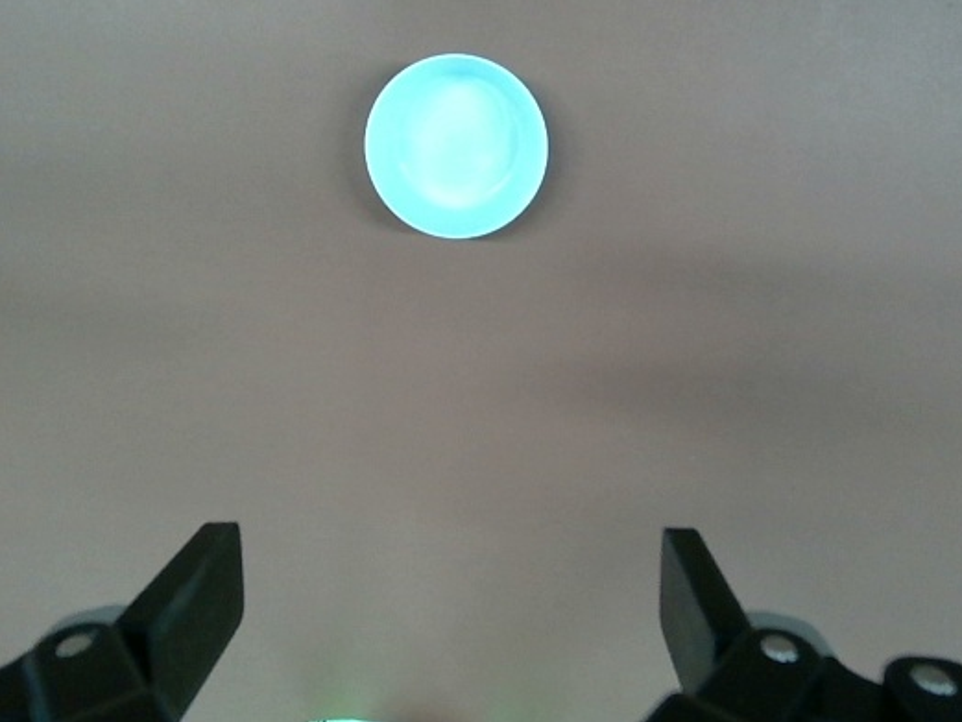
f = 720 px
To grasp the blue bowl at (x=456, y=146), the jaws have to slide left.
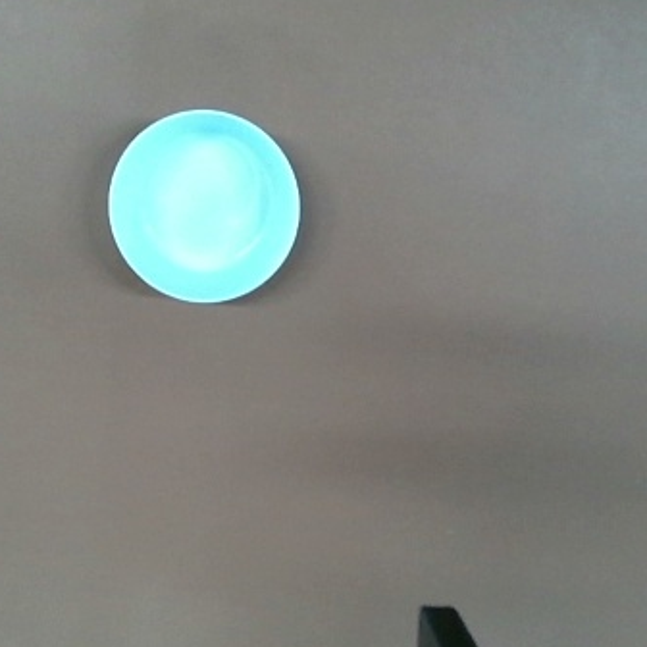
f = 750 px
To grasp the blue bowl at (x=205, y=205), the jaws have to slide left.
